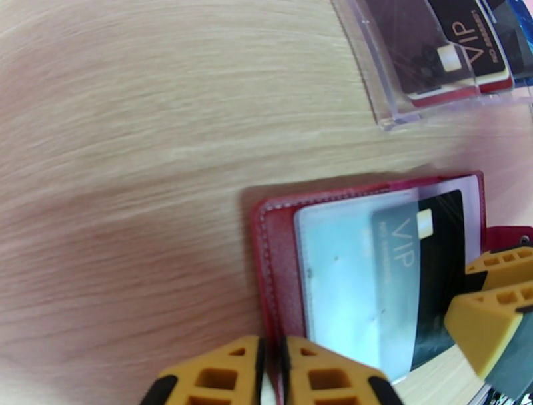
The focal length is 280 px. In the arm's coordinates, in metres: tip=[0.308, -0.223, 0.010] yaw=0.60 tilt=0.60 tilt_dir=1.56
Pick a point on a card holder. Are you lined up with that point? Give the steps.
Card holder: at (273, 267)
Going straight down, the gripper lands at: (270, 339)
Offset right in the picture: about 0.000 m
Offset up in the picture: about 0.029 m
Picture right, in the arm's axes = (cos(yaw), sin(yaw)) = (cos(0.60), sin(0.60)) = (0.825, 0.565)
Picture up, in the arm's axes = (-sin(yaw), cos(yaw)) = (-0.565, 0.825)
Move = offset right * picture right + offset up * picture up = 0.000 * (0.825, 0.565) + 0.029 * (-0.565, 0.825) = (-0.016, 0.024) m
Goal = tip + move = (0.308, -0.223) + (-0.016, 0.024) = (0.292, -0.199) m
Length of the move = sqrt((-0.016)^2 + 0.024^2) = 0.029 m
Lined up (within 0.02 m)? 0.029 >= 0.02, so no
